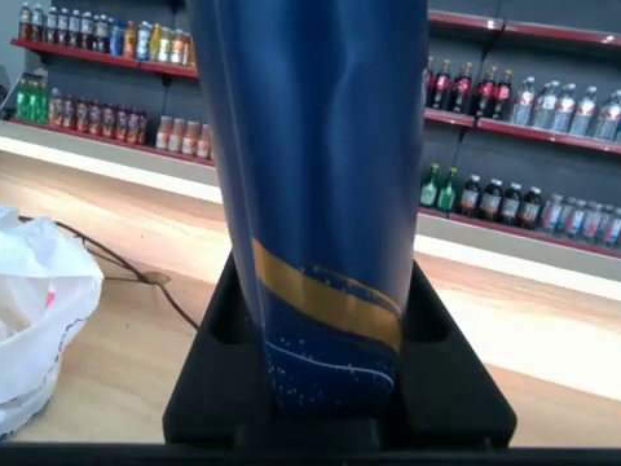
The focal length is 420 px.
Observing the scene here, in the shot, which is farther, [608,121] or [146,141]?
[146,141]

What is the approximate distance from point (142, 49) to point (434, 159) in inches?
51.30

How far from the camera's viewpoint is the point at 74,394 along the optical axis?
347mm

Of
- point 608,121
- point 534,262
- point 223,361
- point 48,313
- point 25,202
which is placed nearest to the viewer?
point 223,361

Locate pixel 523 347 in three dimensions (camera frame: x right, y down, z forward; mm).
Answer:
(251, 136, 519)

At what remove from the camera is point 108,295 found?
0.517 m

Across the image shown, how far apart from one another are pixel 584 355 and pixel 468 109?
1.346 meters

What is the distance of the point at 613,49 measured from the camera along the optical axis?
153.9cm

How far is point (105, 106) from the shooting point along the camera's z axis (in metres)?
1.763

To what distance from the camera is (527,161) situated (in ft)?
5.719

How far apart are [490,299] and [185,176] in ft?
1.274

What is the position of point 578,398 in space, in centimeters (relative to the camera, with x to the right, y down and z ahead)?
(30.7, 19.0, 50.5)

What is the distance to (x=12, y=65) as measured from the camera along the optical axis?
6.265ft

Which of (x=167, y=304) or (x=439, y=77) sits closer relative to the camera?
(x=167, y=304)

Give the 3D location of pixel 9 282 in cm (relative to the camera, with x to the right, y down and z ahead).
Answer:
(-28.2, 4.7, 38.2)

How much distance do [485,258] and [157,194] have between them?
0.423 m

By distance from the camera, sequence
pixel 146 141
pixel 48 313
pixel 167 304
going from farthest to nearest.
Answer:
pixel 146 141, pixel 167 304, pixel 48 313

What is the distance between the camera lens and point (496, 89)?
63.46 inches

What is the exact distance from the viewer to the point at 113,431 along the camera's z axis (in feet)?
1.047

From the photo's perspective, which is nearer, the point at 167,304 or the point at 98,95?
the point at 167,304

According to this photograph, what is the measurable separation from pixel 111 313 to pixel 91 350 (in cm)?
7.6

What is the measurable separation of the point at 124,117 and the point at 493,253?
1.744 m

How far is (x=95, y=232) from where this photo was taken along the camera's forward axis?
62.2cm
